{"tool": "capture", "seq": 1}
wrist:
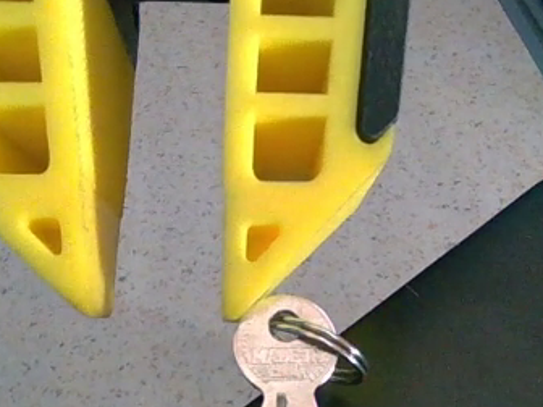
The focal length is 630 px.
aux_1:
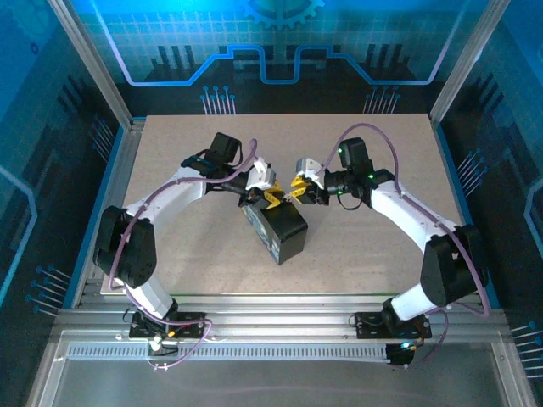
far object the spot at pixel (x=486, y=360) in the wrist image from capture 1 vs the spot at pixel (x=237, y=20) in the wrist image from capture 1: the spot at pixel (x=486, y=360) in the wrist image from capture 1
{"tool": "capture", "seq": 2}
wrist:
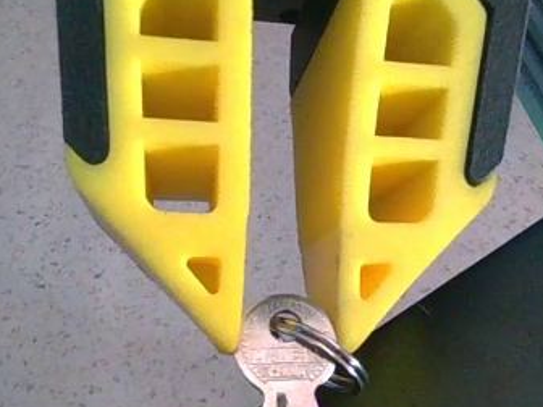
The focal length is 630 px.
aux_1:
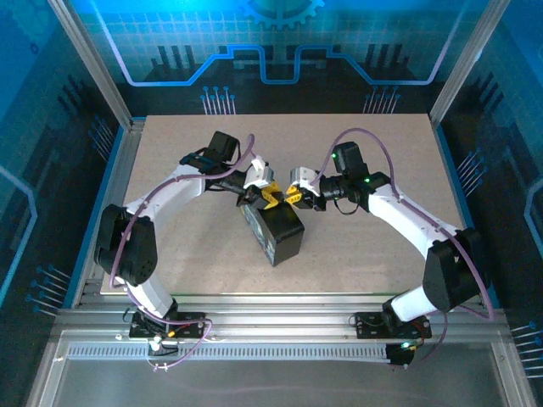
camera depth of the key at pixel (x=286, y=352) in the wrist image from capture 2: 96mm
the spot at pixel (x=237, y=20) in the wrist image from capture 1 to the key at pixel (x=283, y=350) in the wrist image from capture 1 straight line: 49mm
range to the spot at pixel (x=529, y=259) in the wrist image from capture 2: 140mm
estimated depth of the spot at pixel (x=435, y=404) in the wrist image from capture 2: 119mm
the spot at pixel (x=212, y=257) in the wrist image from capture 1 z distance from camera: 361mm
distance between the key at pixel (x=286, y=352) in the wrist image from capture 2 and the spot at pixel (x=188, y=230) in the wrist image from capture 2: 24mm
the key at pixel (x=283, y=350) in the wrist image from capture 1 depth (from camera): 96mm
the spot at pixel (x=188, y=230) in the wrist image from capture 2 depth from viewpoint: 92mm
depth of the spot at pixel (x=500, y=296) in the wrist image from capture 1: 125mm
